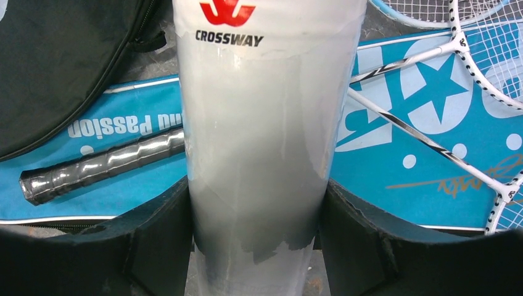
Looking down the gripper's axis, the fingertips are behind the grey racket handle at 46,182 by 1.2 inches.
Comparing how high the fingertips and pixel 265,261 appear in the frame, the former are higher.
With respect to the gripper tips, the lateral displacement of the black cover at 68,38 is 5.8 inches left.
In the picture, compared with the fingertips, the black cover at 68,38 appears higher.
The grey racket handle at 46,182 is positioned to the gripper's left.
